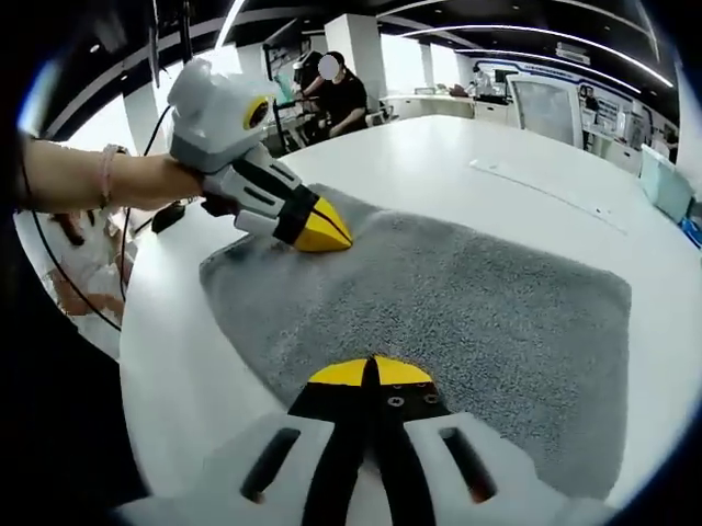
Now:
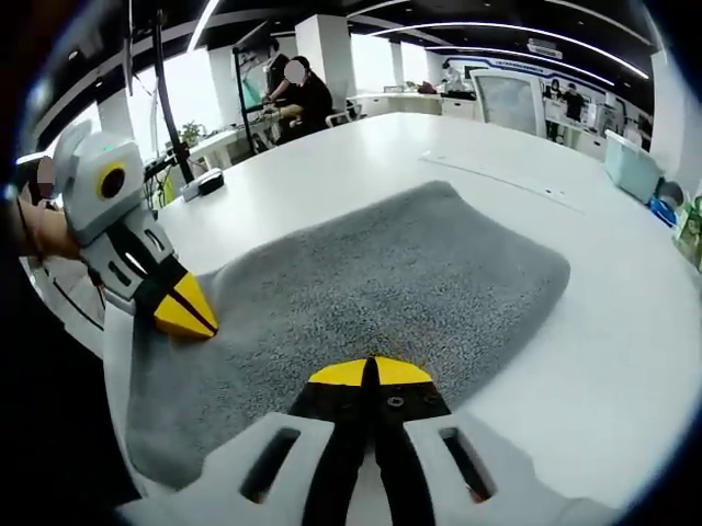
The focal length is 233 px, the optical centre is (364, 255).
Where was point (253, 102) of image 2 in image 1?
[285, 99]
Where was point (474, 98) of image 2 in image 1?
[506, 103]
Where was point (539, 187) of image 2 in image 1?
[584, 204]
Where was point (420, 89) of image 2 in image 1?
[452, 92]
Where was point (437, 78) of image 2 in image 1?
[467, 81]
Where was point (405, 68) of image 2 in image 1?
[435, 70]
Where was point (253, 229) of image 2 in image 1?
hidden
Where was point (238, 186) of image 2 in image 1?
hidden
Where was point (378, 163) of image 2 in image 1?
[426, 168]
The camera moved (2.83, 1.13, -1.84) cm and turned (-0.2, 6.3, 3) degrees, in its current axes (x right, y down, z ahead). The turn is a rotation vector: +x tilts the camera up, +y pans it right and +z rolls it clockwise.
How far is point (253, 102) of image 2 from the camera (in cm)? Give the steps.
Same point in image 1: (285, 99)
Lens distortion: too large to triangulate
Estimated depth ≈ 134.1 cm
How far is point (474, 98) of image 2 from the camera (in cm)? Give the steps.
Same point in image 1: (506, 103)
Lens distortion: too large to triangulate
Estimated depth ≈ 193.3 cm
